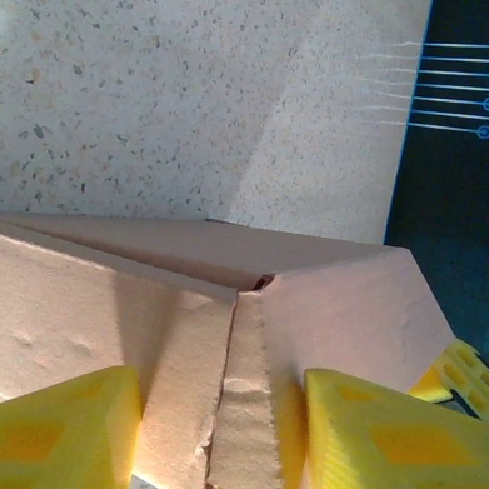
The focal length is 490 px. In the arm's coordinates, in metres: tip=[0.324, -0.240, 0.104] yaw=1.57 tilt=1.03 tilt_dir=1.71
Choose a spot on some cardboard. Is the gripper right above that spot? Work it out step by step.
Cardboard: at (223, 310)
Spot straight below the gripper: (216, 391)
Offset right in the picture ≈ 0.001 m
Offset up in the picture ≈ 0.018 m
Picture right, in the arm's axes = (cos(yaw), sin(yaw)) = (cos(1.57), sin(1.57)) = (0.001, 1.000)
Picture up, in the arm's axes = (-sin(yaw), cos(yaw)) = (-1.000, 0.001)
Move = offset right × picture right + offset up × picture up = 0.001 × (0.001, 1.000) + 0.018 × (-1.000, 0.001) = (-0.018, 0.001) m
Target = tip + move = (0.324, -0.240) + (-0.018, 0.001) = (0.306, -0.239) m
Distance to move = √((-0.018)² + 0.001²) = 0.018 m
Lined up (within 0.02 m)? 0.018 < 0.02, so yes
